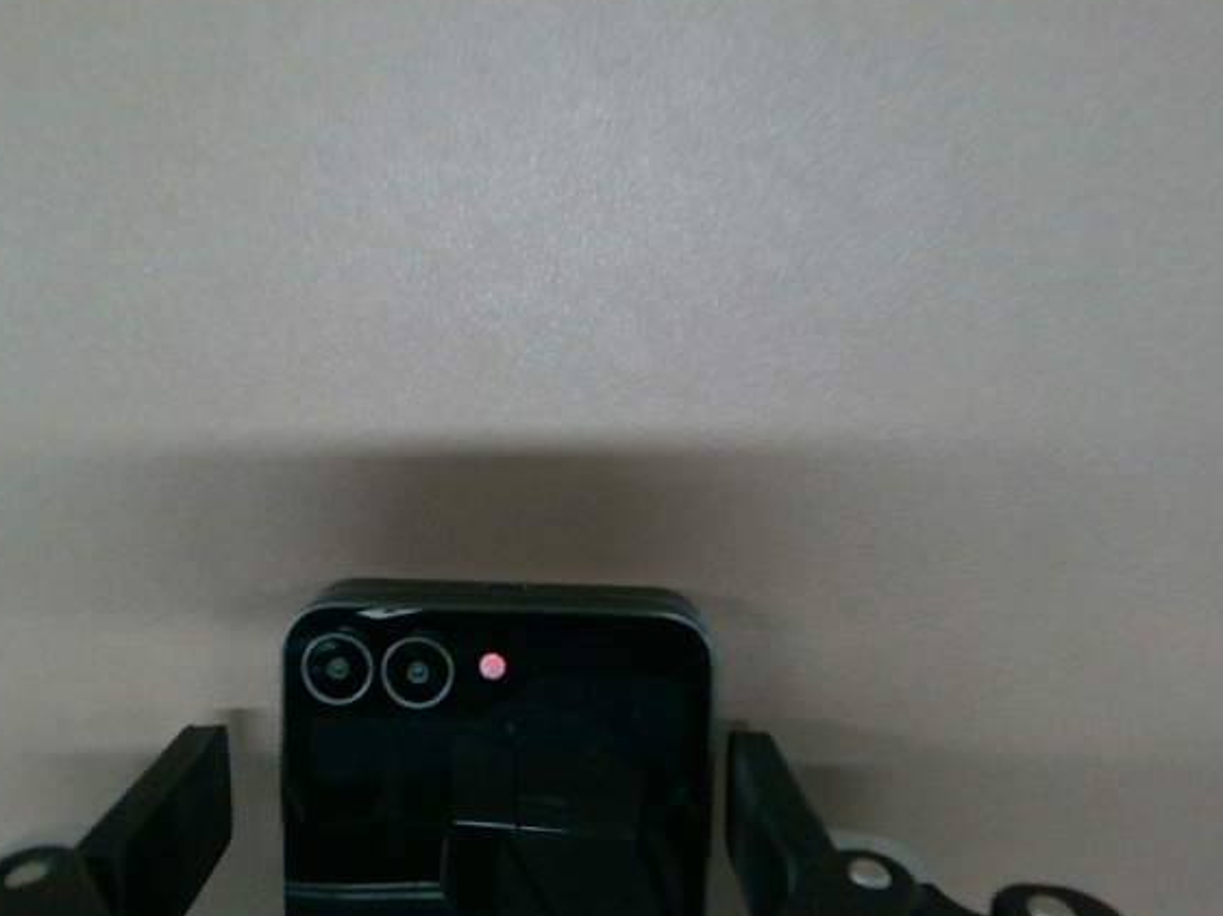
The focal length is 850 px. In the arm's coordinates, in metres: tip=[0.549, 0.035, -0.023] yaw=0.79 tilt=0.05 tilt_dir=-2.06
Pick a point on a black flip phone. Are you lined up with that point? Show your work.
Black flip phone: at (499, 769)
Spot straight below the gripper: (480, 750)
Error right in the image ~ 0.007 m
Error up in the image ~ 0.013 m (as if seen from straight overhead; perspective puts the point's pixel below the landing spot)
Image right, in the arm's axes = (cos(yaw), sin(yaw)) = (cos(0.79), sin(0.79)) = (0.704, 0.710)
Image up, in the arm's axes = (-sin(yaw), cos(yaw)) = (-0.710, 0.704)
Move = error right * image right + error up * image up = 0.007 * (0.704, 0.710) + 0.013 * (-0.710, 0.704) = (-0.004, 0.014) m
New position = tip + move = (0.549, 0.035) + (-0.004, 0.014) = (0.545, 0.049) m
Distance to move = sqrt((-0.004)**2 + 0.014**2) = 0.015 m
Lined up (within 0.02 m)? 0.015 < 0.02, so yes
